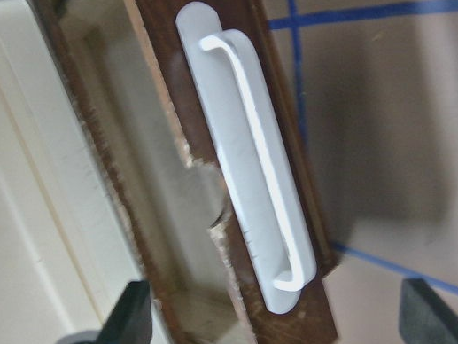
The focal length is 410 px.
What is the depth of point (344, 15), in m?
0.342
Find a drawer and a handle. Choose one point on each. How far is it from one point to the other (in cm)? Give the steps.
Drawer: pixel (108, 22), depth ≈ 30.2 cm
Handle: pixel (232, 91), depth ≈ 25.1 cm
Offset in the image plane ≈ 11.1 cm
Depth offset = 30.2 − 25.1 = 5.1 cm
Straight-line distance = √(offset in the image plane² + depth offset²) = √(11.1² + 5.1²) = 12.2 cm
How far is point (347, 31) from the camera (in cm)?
34.6
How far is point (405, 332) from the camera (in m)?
0.139
